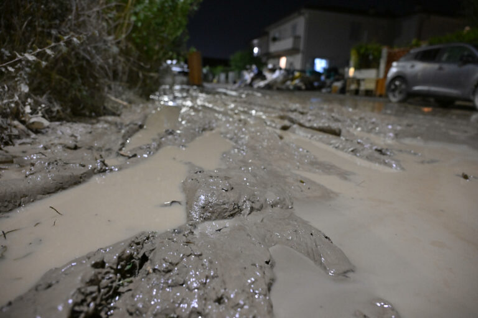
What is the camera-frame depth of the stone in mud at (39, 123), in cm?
309.9
